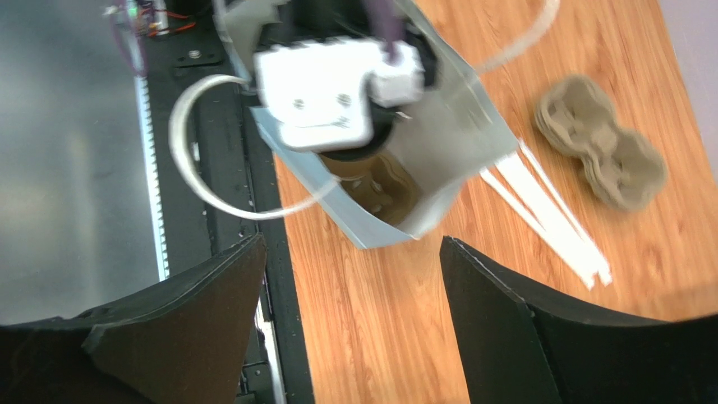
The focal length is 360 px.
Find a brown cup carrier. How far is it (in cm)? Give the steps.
Position in the image: (624, 163)
Edges: (551, 89), (651, 200)
Size in pixels = sqrt((651 - 551)**2 + (200 - 89)**2) = 149 px
Physical size ~ 21.4 cm
Depth = focal length * physical size / size in pixels = 360 * 21.4 / 149 = 51.7 cm
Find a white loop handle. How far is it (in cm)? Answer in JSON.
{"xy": [195, 90], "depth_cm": 49.5}
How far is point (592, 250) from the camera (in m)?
0.55
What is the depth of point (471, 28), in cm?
58.1
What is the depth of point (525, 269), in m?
0.54
